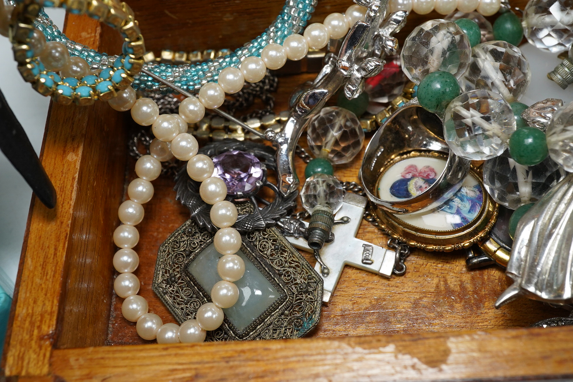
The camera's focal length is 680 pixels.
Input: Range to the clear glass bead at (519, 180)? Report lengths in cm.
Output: It's 16 cm away.
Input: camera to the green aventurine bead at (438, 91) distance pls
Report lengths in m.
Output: Looks like 0.16 m.
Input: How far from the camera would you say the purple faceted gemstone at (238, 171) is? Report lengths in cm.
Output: 18 cm.
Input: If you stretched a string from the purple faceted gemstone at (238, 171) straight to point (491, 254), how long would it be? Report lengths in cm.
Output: I'd say 7 cm.
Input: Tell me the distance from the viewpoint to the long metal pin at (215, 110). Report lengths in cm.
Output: The long metal pin at (215, 110) sits about 18 cm away.
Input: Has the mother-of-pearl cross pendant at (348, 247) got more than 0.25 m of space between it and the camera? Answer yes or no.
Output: No.
